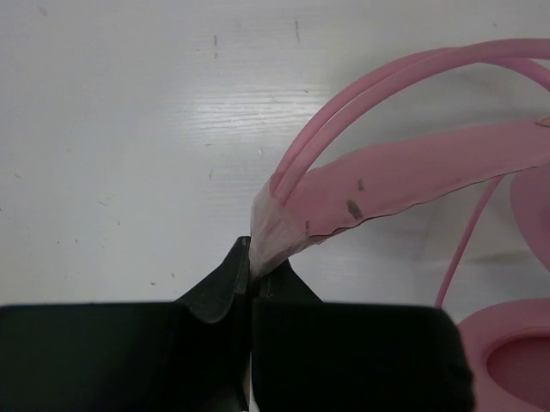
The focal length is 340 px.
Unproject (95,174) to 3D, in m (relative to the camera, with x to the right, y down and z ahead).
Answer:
(-0.167, -0.032, 0.313)

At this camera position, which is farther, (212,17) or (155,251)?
(155,251)

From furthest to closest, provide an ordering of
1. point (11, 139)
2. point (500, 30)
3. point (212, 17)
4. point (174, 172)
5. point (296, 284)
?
1. point (11, 139)
2. point (174, 172)
3. point (212, 17)
4. point (500, 30)
5. point (296, 284)

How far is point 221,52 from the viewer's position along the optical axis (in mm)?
261

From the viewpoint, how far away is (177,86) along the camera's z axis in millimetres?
275

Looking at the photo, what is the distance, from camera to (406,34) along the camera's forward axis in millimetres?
234

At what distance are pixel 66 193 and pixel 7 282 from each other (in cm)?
14.8

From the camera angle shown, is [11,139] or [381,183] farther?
[11,139]

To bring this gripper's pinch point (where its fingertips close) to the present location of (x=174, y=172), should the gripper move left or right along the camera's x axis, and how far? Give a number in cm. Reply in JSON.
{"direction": "left", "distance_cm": 8.3}

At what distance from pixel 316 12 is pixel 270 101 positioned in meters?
0.070

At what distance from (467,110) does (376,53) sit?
3.01 inches

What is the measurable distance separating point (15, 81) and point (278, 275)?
338 millimetres

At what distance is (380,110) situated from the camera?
251mm

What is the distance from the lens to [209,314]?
0.225 feet

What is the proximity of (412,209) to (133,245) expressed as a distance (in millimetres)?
258

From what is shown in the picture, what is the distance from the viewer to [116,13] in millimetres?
267

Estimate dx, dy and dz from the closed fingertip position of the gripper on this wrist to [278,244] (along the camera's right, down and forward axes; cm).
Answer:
(0.7, -0.6, -4.8)

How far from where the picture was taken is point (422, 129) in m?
0.249

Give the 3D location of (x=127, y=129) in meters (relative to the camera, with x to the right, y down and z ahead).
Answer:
(-0.129, -0.070, 0.294)

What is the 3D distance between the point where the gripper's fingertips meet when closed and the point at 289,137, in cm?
14.2

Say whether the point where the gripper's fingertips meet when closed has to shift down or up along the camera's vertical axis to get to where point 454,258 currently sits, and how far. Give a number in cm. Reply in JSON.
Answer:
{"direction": "down", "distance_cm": 2.3}

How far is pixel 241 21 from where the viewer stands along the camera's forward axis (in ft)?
0.825

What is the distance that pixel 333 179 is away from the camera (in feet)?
0.350

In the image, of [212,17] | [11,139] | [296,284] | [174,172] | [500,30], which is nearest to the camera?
[296,284]

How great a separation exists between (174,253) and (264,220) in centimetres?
23.9

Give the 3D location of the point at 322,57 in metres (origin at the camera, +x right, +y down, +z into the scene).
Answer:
(0.035, -0.112, 0.248)

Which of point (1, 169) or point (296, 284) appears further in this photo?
point (1, 169)
